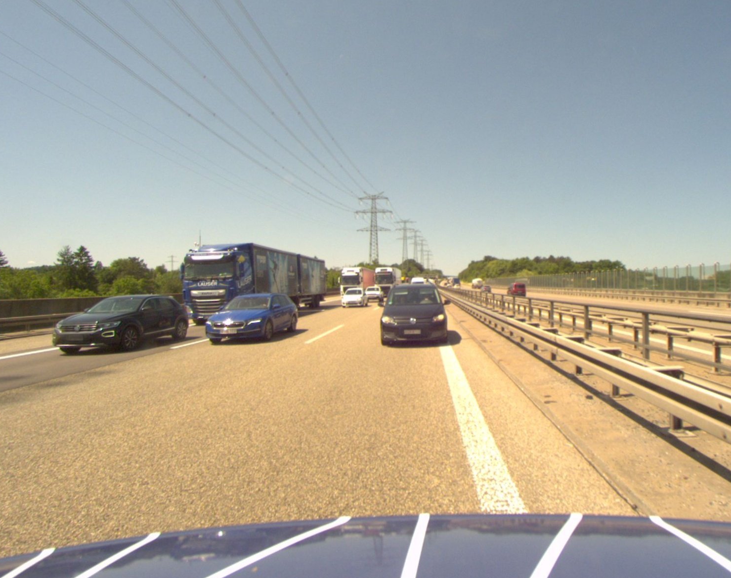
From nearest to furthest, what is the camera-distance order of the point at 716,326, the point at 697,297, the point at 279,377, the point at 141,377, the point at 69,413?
the point at 69,413, the point at 279,377, the point at 141,377, the point at 716,326, the point at 697,297

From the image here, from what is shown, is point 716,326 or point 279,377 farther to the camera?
point 716,326

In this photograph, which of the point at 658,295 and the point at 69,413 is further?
the point at 658,295

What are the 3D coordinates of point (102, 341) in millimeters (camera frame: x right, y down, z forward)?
(-6604, 1353, 12579)

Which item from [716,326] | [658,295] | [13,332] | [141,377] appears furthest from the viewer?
[658,295]

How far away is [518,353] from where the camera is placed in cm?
980

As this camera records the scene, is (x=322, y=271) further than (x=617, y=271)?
No

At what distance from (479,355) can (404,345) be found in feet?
8.74

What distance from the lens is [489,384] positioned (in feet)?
24.1

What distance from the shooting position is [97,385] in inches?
362

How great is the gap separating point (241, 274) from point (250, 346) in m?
8.15

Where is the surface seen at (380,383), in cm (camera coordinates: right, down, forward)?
(31, 164, 788)

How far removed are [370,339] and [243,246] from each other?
1123 cm

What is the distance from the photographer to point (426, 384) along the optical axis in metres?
7.59

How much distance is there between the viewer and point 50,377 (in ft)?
33.9

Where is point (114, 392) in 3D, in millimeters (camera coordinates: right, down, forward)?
(-4235, 1783, 8415)

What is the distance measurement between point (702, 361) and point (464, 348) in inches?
209

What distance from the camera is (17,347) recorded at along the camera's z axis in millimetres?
16584

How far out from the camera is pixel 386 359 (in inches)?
405

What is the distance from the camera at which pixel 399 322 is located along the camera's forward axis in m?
11.2

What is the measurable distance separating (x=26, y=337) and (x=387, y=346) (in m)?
15.3

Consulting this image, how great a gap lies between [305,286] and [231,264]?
10297 mm

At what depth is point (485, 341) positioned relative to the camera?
12075 millimetres
